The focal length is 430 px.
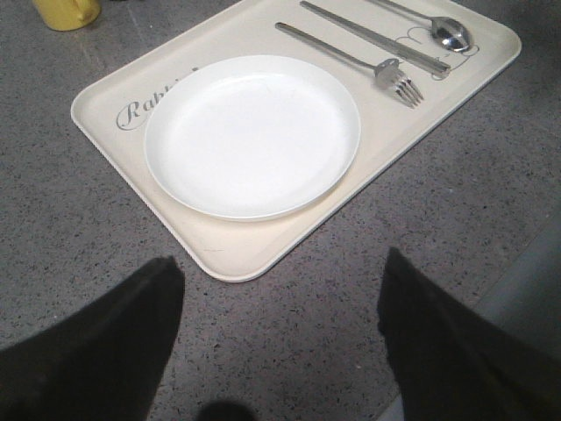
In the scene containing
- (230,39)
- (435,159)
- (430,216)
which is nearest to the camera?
(430,216)

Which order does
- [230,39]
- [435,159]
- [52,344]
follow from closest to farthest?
1. [52,344]
2. [435,159]
3. [230,39]

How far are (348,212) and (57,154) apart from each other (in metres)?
0.265

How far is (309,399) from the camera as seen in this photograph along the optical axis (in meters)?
0.264

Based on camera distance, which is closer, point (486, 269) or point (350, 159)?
point (486, 269)

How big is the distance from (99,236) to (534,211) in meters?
0.333

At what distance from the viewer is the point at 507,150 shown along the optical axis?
35.9cm

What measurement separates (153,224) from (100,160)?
9.1 cm

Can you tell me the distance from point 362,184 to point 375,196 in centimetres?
1.5

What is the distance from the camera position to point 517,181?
1.121 ft

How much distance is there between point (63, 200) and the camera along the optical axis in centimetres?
36.1

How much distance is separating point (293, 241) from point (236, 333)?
75 mm

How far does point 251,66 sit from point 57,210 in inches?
8.49

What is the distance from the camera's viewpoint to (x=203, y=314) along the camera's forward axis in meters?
0.298

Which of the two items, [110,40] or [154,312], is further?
[110,40]

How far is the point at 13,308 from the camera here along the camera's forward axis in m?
0.311

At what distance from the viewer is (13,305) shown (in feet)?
1.023

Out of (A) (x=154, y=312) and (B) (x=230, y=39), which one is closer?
(A) (x=154, y=312)

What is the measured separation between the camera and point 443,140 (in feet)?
1.213

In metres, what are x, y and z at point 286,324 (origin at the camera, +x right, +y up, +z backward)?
(0.003, -0.090, -0.291)

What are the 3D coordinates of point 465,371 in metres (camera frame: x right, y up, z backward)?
(0.032, -0.032, -0.076)

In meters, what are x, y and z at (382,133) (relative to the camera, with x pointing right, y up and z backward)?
(0.089, 0.050, -0.377)

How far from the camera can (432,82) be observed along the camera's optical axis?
1.340ft
